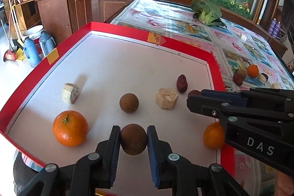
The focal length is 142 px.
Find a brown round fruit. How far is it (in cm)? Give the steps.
Location: (129, 102)
Endpoints: (119, 103), (139, 103)
Apparent size = 139 − 119 = 20 px
Real size ≈ 2.1 cm
Depth = focal length × real size ÷ apparent size = 142 × 2.1 ÷ 20 = 14.9 cm
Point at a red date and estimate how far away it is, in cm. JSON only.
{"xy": [181, 82], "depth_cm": 18.8}
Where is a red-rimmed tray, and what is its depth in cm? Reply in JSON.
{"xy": [125, 29], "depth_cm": 25.8}
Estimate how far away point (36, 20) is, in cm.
144.4
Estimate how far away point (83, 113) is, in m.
0.155
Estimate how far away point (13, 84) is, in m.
1.160
